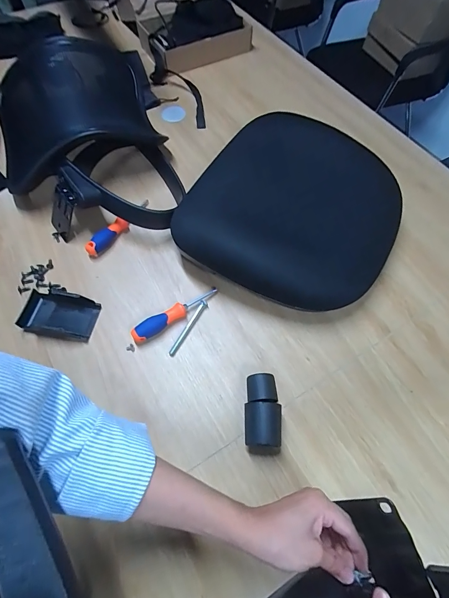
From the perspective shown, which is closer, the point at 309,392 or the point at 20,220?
the point at 309,392

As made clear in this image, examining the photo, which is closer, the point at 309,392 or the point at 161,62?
the point at 309,392

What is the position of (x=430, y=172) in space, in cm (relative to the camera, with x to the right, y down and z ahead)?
(51.9, -31.9, 80.8)

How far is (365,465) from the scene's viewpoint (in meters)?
0.512

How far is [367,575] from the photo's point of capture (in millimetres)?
328

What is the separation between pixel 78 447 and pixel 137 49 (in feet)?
4.102

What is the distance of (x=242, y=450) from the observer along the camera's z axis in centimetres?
51.9

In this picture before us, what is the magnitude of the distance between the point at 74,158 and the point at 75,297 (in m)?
0.329

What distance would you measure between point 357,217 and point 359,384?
0.325m

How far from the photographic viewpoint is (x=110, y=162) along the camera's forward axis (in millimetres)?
837

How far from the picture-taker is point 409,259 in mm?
704

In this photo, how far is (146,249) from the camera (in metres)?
0.709

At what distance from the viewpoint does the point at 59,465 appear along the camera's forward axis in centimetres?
30.2

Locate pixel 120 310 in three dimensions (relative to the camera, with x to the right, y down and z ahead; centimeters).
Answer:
(-20.8, 2.3, 64.1)

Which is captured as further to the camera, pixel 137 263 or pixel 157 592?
pixel 137 263

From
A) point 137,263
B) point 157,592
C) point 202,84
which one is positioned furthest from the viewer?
point 202,84

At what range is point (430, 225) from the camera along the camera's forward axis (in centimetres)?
72.8

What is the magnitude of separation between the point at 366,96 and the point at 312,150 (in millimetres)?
1077

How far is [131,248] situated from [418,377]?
0.626 m

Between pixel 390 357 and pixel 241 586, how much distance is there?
1.413ft

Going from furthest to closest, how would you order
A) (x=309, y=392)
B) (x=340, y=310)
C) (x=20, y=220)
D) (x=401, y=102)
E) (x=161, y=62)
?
(x=401, y=102) → (x=161, y=62) → (x=20, y=220) → (x=340, y=310) → (x=309, y=392)

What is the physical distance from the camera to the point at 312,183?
2.089 feet

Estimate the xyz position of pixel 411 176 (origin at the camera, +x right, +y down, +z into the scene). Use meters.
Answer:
(0.459, -0.302, 0.790)
